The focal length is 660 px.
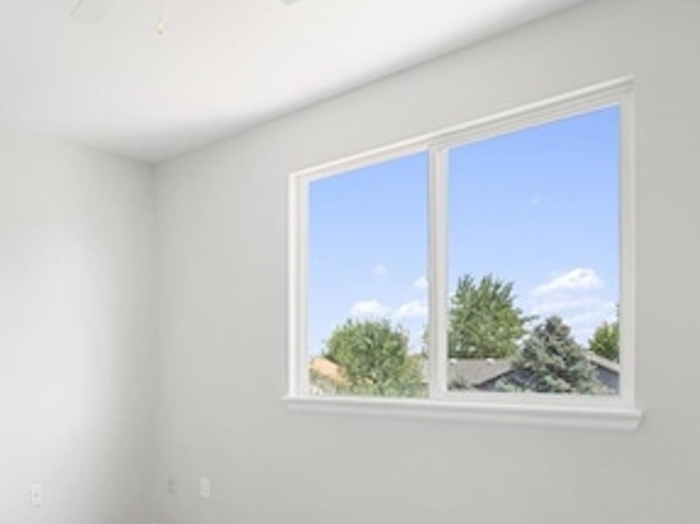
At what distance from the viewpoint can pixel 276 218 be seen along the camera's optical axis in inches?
142

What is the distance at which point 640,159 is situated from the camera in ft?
8.75

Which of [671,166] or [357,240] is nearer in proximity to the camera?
[671,166]

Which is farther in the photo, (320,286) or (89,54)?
(320,286)

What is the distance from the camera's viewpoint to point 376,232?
339 centimetres

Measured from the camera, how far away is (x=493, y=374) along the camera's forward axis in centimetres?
294

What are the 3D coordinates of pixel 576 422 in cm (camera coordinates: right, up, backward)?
(78, -60, -262)

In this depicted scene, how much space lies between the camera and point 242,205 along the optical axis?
3740 millimetres

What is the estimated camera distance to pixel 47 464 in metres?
3.30

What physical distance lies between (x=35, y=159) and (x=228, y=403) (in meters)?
1.76

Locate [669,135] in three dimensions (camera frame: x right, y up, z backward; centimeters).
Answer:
(100, 39, -263)

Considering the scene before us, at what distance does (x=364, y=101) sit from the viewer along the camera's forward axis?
3357 mm

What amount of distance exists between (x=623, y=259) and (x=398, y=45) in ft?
3.95

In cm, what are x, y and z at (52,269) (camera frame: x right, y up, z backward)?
(-169, -2, -351)

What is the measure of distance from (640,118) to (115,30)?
6.25 ft

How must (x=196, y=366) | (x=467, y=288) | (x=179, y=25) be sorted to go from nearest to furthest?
1. (x=179, y=25)
2. (x=467, y=288)
3. (x=196, y=366)

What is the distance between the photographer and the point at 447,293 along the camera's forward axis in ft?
10.2

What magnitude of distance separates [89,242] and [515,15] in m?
2.40

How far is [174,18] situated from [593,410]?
2.09 metres

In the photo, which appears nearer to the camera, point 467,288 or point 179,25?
point 179,25

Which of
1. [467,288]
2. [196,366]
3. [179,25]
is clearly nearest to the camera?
[179,25]

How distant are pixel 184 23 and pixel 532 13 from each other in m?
1.30

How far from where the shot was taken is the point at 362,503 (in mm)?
3074
